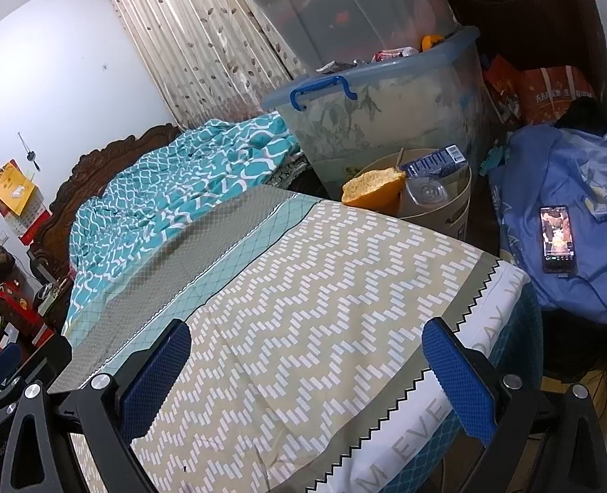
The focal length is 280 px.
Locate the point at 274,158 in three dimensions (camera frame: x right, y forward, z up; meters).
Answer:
(-0.081, 0.755, 0.244)

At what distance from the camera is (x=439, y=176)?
0.372 meters

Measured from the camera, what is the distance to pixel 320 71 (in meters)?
0.480

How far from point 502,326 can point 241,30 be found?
166.1 cm

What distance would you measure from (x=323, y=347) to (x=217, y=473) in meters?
0.158

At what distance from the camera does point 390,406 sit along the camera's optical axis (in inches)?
7.07

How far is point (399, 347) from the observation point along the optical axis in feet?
0.704

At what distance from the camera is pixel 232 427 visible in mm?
217

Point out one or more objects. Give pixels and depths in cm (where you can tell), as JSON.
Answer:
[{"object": "blue carton", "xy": [434, 162], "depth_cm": 38.7}, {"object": "beige trash bin", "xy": [453, 213], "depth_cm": 35.4}, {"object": "clear plastic cup", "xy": [425, 193]}, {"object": "orange fruit peel", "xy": [373, 187], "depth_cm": 39.5}, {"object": "lit phone", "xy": [558, 240]}]

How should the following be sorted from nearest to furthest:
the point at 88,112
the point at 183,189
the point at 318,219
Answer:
the point at 318,219
the point at 183,189
the point at 88,112

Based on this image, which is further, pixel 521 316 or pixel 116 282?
pixel 116 282

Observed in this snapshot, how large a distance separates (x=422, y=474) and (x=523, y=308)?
6.91 inches

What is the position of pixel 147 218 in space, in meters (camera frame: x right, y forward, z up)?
(-0.706, 1.141, 0.125)

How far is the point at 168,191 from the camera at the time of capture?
51.10 inches

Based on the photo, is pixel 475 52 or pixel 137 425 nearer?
pixel 137 425

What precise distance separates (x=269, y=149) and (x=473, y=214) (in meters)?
0.583

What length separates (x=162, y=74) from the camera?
1894mm

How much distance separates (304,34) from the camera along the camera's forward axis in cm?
49.3
